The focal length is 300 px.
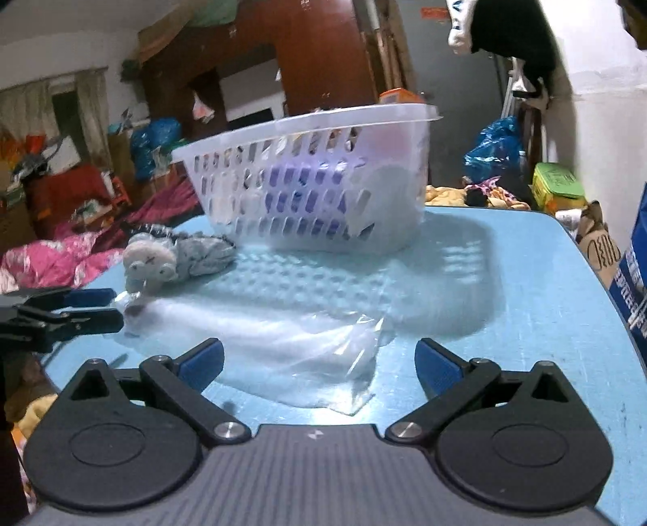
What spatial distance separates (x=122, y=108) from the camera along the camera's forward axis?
266.7 cm

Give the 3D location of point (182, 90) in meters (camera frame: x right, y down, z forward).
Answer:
(-1.487, -1.933, 2.530)

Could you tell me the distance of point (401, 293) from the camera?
0.21 meters

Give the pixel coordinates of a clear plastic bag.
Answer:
[307,348]

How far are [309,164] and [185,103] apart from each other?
326.2cm

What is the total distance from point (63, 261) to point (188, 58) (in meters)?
2.51

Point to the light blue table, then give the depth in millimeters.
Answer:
(526, 291), 185 millimeters

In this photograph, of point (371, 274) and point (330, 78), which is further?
point (330, 78)

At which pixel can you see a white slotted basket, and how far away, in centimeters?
[316, 182], 24.3 centimeters

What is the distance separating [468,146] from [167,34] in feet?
10.77

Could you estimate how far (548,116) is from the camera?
92.6 centimetres

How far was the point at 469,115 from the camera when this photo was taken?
6.658 feet

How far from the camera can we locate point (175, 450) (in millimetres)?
45

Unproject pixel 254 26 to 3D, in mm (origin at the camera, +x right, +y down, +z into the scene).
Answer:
(-601, -2166, 1955)

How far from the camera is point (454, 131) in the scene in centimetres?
213.9

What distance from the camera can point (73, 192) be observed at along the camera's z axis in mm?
2058

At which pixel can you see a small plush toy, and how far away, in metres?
(170,259), 0.251 metres

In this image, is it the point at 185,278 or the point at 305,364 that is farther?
the point at 185,278

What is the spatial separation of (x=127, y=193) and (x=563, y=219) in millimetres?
3757

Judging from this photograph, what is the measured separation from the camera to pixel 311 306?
220 mm
